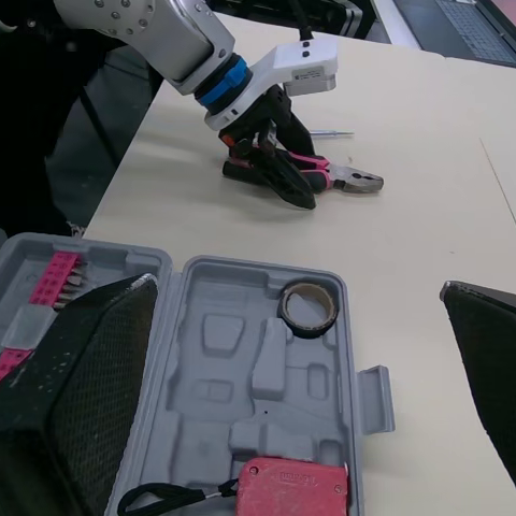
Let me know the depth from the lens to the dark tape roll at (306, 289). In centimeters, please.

30.6 cm.

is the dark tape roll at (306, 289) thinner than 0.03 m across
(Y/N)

N.

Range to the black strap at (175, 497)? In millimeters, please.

208 mm.

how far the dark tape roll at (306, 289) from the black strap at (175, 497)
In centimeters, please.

15.7 cm.

